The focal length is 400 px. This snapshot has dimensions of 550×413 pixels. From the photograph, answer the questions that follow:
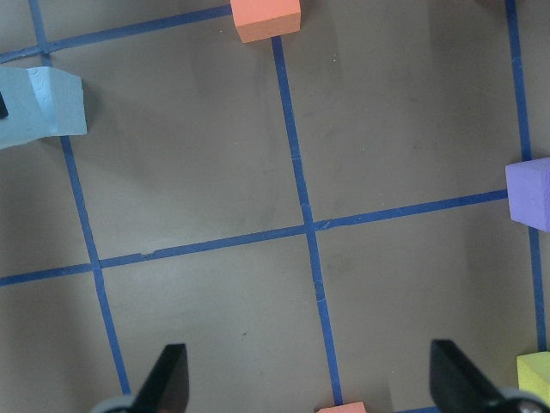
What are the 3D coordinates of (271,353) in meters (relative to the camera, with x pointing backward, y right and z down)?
(-0.458, -0.007, 0.168)

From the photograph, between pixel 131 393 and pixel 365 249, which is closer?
pixel 365 249

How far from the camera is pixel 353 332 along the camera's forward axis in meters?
0.451

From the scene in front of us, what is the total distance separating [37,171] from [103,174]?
7.4cm

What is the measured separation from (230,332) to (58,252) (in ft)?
0.704

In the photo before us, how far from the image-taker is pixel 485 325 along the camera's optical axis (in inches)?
17.51

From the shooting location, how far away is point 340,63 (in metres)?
0.409

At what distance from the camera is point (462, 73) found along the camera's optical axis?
1.332ft

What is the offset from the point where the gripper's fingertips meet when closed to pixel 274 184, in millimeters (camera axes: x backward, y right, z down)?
(-269, -14, -81)

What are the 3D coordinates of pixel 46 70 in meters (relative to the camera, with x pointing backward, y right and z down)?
(-0.363, -0.209, -0.123)

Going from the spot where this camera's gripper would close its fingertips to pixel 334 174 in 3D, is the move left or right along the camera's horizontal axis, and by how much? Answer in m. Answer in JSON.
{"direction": "right", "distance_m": 0.050}

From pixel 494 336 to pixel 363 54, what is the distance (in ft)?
1.116

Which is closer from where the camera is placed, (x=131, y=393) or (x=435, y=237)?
(x=435, y=237)

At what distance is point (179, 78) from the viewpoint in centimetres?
41.7

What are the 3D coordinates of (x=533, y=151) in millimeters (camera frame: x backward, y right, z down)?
(-415, 267, -57)

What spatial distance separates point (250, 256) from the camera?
44.2 centimetres

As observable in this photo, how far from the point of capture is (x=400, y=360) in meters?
0.454

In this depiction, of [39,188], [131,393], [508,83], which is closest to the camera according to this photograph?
[508,83]

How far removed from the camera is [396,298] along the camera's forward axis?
44.4cm

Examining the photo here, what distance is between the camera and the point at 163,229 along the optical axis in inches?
17.37

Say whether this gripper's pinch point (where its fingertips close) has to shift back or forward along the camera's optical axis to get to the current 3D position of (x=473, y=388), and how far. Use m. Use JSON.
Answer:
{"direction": "back", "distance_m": 0.048}

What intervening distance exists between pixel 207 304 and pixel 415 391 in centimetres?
25.9

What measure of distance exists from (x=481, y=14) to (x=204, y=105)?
0.295 meters

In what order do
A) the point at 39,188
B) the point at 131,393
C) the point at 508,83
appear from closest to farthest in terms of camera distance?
the point at 508,83 < the point at 39,188 < the point at 131,393

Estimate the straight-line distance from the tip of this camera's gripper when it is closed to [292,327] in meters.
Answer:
0.303

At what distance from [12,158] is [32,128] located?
10.0cm
